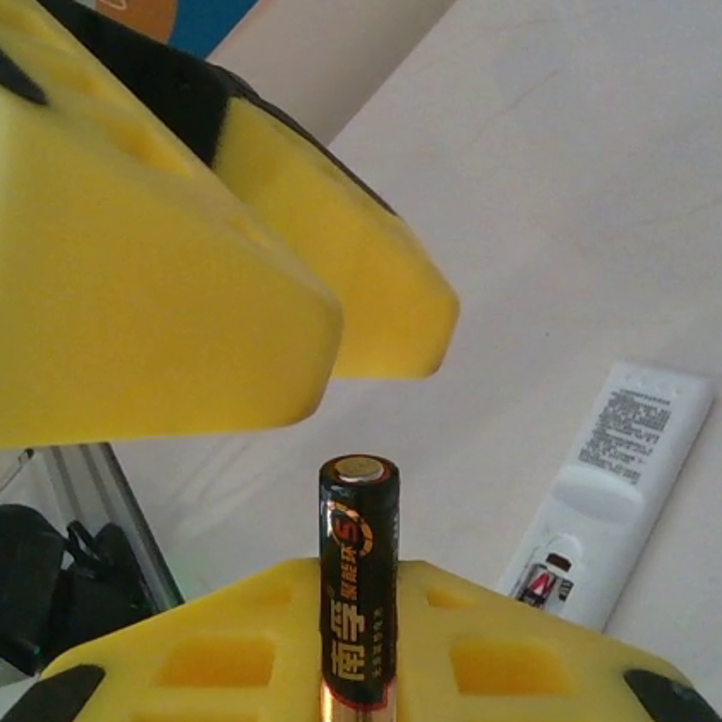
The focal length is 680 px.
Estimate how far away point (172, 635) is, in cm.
7.0
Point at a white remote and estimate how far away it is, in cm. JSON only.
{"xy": [614, 474], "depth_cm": 31.1}
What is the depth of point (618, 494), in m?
0.305
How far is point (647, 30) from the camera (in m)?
0.492
